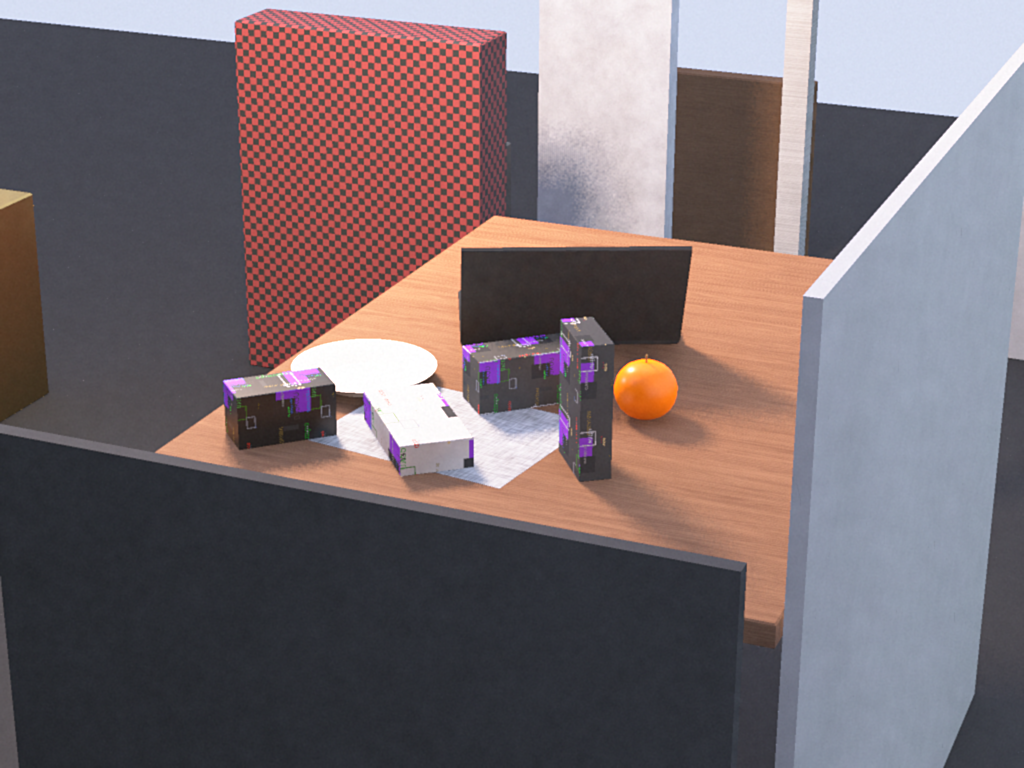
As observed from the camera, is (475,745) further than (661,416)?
No

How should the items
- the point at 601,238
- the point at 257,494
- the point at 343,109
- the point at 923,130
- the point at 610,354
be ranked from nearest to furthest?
the point at 257,494, the point at 610,354, the point at 601,238, the point at 343,109, the point at 923,130

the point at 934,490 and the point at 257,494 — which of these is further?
the point at 934,490

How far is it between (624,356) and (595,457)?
1.350 feet

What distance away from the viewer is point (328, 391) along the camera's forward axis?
257.1 centimetres

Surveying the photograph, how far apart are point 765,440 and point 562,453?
0.844ft

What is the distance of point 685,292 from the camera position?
2.813 metres

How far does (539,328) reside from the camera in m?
2.863

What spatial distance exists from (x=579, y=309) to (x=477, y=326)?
0.141m

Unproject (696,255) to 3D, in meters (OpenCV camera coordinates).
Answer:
(0.286, -0.199, 3.257)

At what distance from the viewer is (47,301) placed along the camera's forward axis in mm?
5146

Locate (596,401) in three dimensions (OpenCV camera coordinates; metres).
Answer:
(0.098, 0.020, 2.438)

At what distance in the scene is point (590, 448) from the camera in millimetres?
2458

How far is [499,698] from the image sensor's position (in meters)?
2.097

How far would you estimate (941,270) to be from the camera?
2.559 metres

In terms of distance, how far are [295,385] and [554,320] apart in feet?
1.441

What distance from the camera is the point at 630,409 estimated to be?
262.1cm

